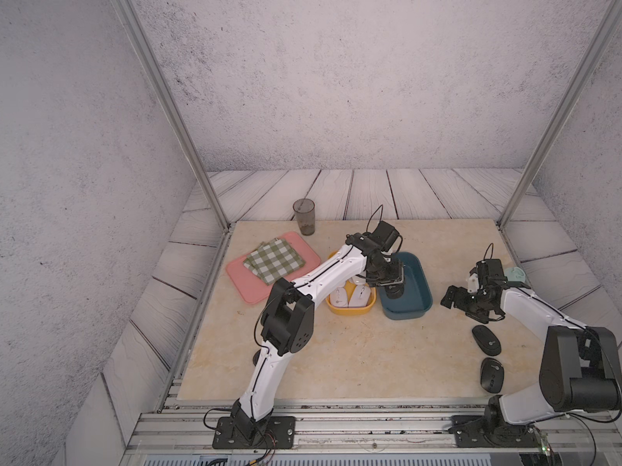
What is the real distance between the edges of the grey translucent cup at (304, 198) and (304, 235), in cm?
15.0
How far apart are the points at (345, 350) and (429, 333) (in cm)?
26.8
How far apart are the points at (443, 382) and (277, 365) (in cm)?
49.9
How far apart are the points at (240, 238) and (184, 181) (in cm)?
31.0
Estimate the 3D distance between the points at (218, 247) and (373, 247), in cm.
80.9
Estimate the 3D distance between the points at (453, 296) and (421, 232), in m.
0.417
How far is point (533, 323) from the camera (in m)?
0.548
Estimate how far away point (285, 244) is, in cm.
116.0
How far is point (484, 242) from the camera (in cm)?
117.8
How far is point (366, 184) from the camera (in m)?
1.136
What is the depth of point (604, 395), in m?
0.440
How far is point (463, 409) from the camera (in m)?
0.808
